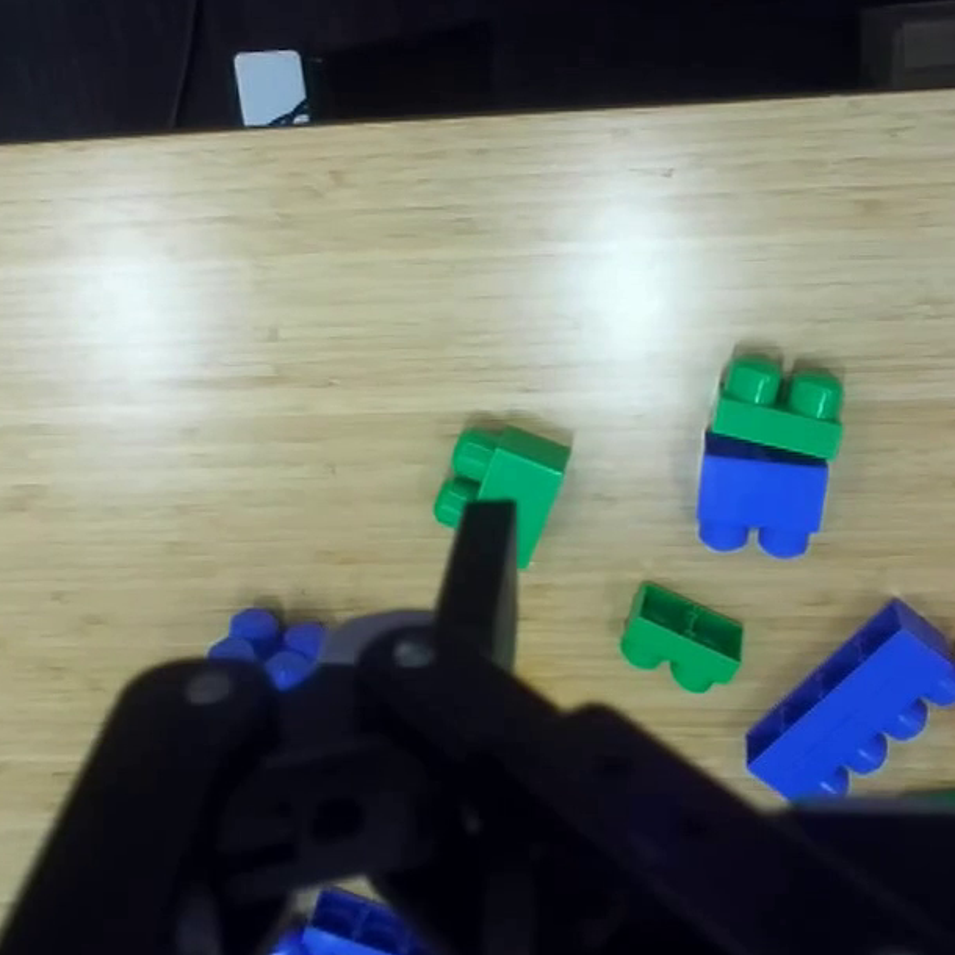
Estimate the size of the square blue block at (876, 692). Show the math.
Actual size ≈ 13.3 cm
Endpoints: (773, 788), (941, 634)
Size in the image = sqrt((941 - 773)^2 + (788 - 634)^2) = 228 px
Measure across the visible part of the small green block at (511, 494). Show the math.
Actual size ≈ 5.5 cm
Endpoints: (453, 473), (550, 509)
Size in the image = sqrt((550 - 453)^2 + (509 - 473)^2) = 103 px
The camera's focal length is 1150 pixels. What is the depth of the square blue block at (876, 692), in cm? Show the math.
Distance from the camera = focal length * actual size / size in the image = 1150 * 13.3 / 228 = 67.1 cm
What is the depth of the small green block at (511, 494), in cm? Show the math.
Distance from the camera = focal length * actual size / size in the image = 1150 * 5.5 / 103 = 61.4 cm
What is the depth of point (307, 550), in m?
0.66
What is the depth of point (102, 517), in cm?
66.7
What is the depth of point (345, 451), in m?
0.64
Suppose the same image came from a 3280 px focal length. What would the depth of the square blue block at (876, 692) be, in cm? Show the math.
Distance from the camera = focal length * actual size / size in the image = 3280 * 13.3 / 228 = 191.3 cm
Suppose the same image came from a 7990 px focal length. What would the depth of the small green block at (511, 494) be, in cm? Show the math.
Distance from the camera = focal length * actual size / size in the image = 7990 * 5.5 / 103 = 426.7 cm
